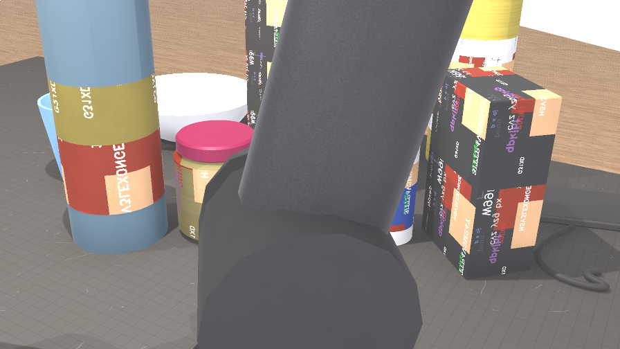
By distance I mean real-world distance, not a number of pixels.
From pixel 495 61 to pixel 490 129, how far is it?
230mm

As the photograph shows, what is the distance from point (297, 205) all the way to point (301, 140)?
0.104ft

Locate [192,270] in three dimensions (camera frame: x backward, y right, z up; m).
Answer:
(-0.559, -0.101, -0.083)

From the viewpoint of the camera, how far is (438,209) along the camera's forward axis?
59.1cm

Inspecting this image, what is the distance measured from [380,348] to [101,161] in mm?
320

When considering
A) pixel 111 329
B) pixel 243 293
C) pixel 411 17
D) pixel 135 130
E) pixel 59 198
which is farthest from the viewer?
pixel 59 198

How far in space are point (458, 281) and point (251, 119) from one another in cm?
30.7

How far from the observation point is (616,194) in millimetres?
689

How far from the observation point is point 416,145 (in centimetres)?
31.5

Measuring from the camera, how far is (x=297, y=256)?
292 millimetres

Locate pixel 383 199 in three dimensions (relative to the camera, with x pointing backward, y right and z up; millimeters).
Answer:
(-313, 35, -12)

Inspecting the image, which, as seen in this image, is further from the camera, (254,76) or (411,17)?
(254,76)

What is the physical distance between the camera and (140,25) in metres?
0.52

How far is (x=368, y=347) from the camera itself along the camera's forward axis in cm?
32.0

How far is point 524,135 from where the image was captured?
506 millimetres

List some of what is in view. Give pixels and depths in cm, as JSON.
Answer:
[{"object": "box", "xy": [488, 169], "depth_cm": 51.0}]

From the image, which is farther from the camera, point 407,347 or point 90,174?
point 90,174

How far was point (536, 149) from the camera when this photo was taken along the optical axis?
51.4 cm
